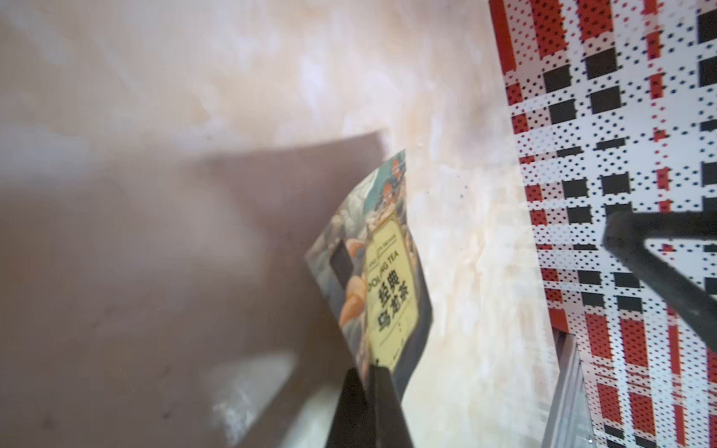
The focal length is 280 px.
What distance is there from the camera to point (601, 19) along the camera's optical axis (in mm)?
236

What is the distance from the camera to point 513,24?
27.5cm

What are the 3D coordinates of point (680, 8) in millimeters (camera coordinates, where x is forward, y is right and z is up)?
(207, 242, 152)

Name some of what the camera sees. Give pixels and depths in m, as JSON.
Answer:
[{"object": "yellowish label", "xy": [389, 277], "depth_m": 0.121}]

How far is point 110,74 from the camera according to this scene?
0.216 feet

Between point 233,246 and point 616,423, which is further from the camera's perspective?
point 616,423

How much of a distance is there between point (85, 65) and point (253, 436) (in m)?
0.10

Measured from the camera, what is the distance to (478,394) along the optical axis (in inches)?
7.32

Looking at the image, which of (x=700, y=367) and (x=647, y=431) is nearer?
(x=700, y=367)

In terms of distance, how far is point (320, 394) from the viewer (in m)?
0.10

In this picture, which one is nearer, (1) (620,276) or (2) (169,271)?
(2) (169,271)

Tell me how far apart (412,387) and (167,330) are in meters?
0.11

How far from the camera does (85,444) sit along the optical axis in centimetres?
6.2

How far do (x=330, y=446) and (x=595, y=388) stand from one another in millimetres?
504

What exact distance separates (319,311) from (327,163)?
0.05m

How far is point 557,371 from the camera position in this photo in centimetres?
31.6

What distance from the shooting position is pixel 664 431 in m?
0.35

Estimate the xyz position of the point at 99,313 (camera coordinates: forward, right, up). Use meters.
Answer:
(0.064, -0.057, -0.018)
